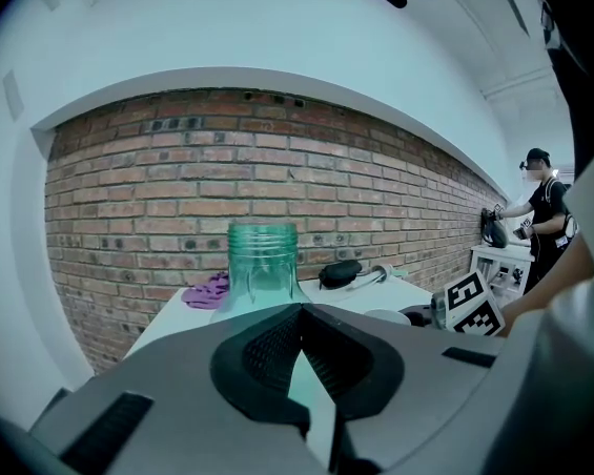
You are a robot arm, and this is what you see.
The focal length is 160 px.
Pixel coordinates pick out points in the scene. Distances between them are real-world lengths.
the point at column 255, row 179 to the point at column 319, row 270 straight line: 0.402 m
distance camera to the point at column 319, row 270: 0.602 m
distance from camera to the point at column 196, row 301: 0.375 m
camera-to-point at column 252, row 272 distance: 0.121 m
